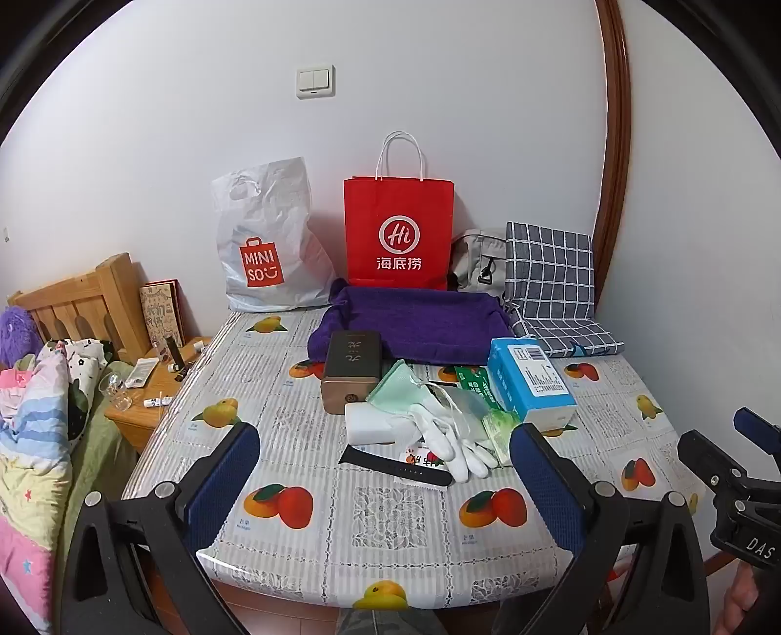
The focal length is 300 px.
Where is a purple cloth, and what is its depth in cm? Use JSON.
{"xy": [421, 325], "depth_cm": 60.3}
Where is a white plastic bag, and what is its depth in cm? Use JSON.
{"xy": [277, 265], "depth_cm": 54.9}
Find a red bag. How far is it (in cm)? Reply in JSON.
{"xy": [397, 221], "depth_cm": 59.1}
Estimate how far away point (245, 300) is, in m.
0.617
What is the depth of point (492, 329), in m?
0.577
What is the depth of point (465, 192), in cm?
66.4
